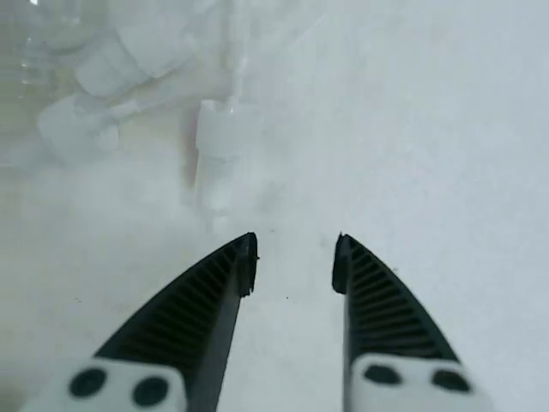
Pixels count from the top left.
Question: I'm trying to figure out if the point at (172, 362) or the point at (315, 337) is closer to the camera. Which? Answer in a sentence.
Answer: Pretty sure it's the point at (172, 362).

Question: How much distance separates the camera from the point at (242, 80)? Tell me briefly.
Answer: 15.2 cm, roughly.

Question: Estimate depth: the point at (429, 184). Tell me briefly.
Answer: Maybe 16.9 cm.

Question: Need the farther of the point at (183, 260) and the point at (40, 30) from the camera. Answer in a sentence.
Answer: The farther one is the point at (183, 260).

